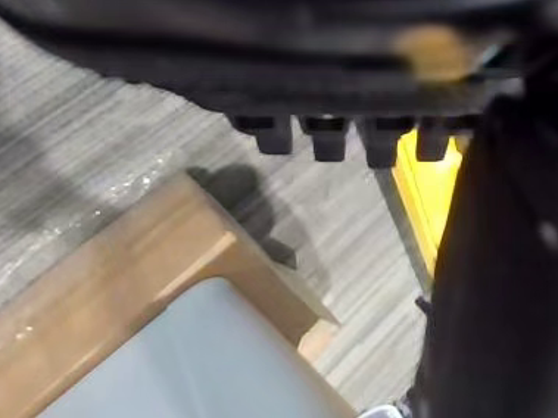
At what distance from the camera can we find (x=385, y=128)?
111mm

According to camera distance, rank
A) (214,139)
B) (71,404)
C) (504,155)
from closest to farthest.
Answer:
1. (504,155)
2. (71,404)
3. (214,139)

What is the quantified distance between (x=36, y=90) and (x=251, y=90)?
698 millimetres

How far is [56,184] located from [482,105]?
787mm

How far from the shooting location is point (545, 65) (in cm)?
5.0

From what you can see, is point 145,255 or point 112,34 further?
point 145,255

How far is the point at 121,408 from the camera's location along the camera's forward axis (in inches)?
22.48

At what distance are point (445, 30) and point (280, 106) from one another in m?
0.042

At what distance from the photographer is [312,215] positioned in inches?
42.51

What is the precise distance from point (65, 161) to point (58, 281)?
0.183 metres

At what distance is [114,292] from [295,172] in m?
0.442

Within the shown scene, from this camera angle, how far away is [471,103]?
0.067m

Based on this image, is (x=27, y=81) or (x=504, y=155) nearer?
(x=504, y=155)

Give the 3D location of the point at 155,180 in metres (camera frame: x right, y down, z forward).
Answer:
(-0.208, -0.050, 0.810)

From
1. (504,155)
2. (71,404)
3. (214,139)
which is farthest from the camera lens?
(214,139)

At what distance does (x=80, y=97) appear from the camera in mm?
698

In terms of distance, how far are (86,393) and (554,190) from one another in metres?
0.670

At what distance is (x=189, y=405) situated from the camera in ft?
1.722

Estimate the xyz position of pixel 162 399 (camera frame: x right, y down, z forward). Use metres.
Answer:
(-0.128, 0.217, 0.548)

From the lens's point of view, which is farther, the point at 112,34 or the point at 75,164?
the point at 75,164

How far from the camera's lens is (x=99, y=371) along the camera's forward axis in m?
0.625

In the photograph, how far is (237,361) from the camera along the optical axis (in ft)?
1.735

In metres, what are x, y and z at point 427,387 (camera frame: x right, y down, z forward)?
(0.024, 0.029, 0.070)
